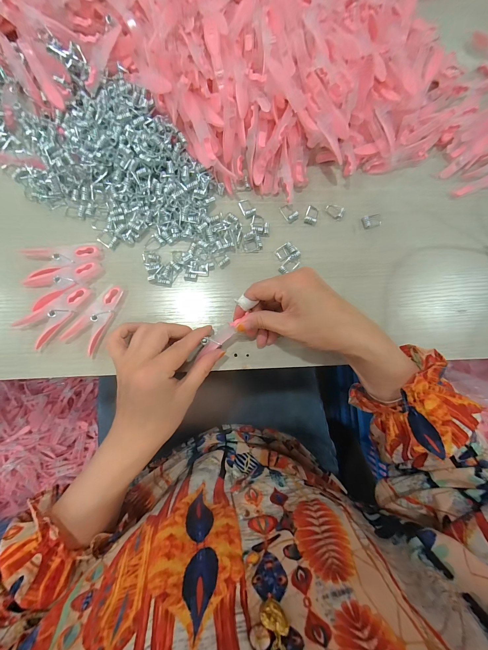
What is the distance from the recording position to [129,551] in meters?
0.22

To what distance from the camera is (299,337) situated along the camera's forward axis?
242mm

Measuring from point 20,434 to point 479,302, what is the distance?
1.00 metres

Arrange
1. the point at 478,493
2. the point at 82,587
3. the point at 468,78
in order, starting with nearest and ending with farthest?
the point at 82,587 < the point at 478,493 < the point at 468,78

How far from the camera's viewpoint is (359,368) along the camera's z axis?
260mm

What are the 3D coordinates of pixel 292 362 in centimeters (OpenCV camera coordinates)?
(5.4, 4.2, 29.6)

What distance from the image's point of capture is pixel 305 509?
0.23m

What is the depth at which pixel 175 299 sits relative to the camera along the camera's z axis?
0.30 metres

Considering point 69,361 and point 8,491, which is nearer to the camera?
point 69,361

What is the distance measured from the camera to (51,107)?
0.30m

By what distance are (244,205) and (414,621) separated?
0.37 meters

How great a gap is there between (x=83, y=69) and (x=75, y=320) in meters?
0.29

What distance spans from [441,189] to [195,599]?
484 millimetres

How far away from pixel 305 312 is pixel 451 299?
221 millimetres

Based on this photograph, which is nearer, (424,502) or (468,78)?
(424,502)

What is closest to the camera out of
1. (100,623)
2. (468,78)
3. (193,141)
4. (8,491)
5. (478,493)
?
(100,623)

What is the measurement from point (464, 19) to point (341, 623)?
2.335 ft

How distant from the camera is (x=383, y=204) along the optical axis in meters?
0.33

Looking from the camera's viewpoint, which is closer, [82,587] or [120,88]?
[82,587]

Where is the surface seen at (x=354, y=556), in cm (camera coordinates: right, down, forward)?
(8.2, 17.2, 19.6)

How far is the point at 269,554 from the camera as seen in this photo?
194 millimetres

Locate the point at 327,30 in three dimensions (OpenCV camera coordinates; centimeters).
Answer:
(9.1, -32.1, 28.8)

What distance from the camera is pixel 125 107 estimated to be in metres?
0.29
